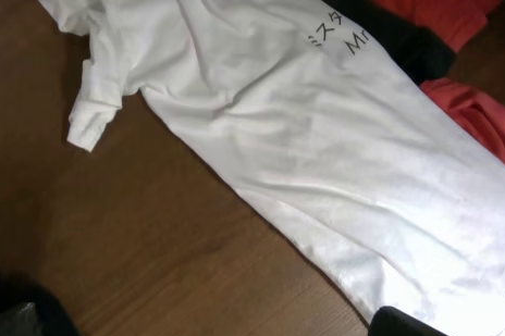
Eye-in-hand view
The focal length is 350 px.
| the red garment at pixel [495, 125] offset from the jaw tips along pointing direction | 23.6 cm |
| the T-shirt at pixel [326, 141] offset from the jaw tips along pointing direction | 22.1 cm |
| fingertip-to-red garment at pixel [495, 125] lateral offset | Right 25.6 cm |
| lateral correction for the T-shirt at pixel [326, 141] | Right |
